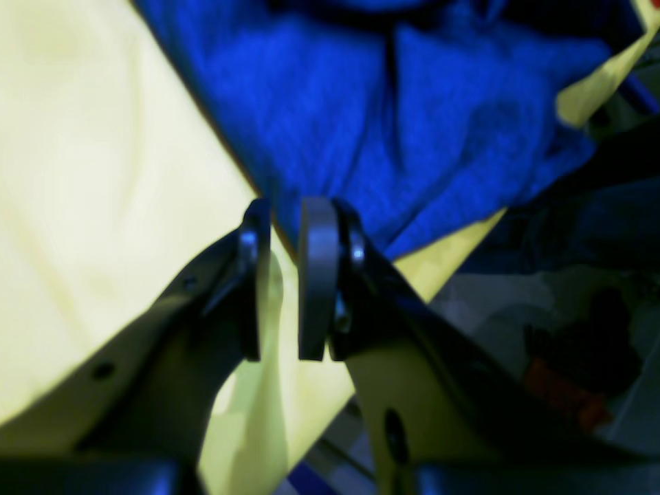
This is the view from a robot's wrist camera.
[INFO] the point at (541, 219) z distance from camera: 30.5 in.
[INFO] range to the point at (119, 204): 5.2 in.
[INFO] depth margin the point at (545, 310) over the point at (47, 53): 60.3 in.
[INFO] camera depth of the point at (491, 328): 58.3 in.
